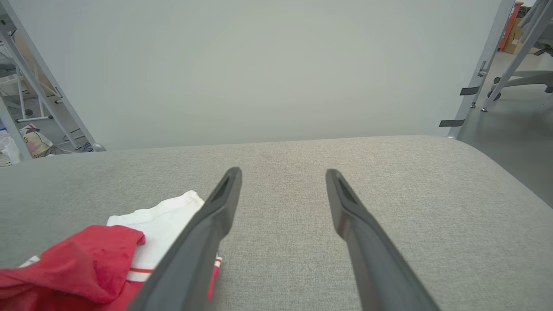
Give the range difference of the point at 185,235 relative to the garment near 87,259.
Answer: -10.3 centimeters
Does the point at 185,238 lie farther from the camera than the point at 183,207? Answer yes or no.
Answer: no
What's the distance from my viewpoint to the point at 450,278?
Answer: 19.8 centimeters
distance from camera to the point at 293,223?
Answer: 26.0 centimeters
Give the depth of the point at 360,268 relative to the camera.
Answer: 6.8 centimeters
